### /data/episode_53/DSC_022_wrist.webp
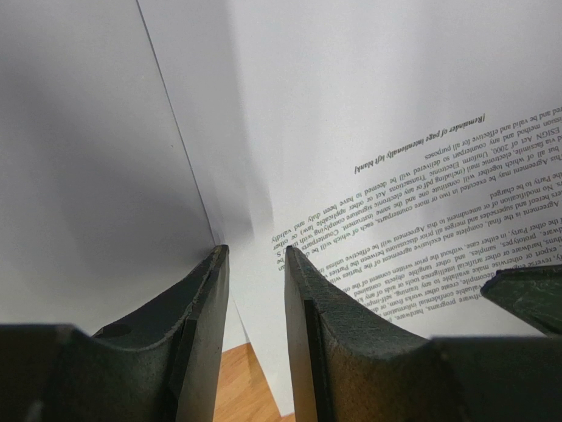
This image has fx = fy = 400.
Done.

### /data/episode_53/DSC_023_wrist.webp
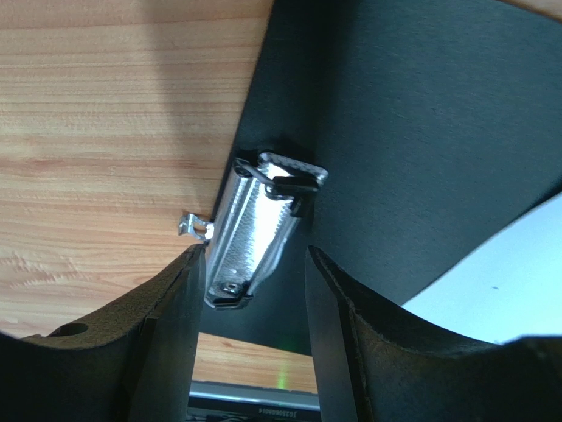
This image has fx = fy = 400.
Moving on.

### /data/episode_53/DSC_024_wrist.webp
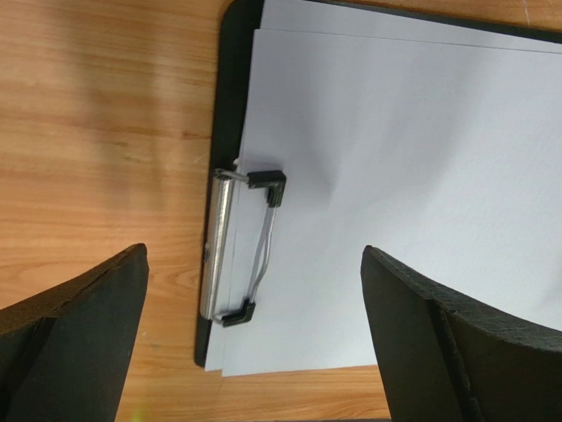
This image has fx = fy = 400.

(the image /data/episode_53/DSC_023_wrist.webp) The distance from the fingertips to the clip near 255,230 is 1.0 cm.
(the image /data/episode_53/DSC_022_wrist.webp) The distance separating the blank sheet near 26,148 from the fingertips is 8.6 cm.
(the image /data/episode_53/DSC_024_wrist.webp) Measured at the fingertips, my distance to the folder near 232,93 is 6.0 cm.
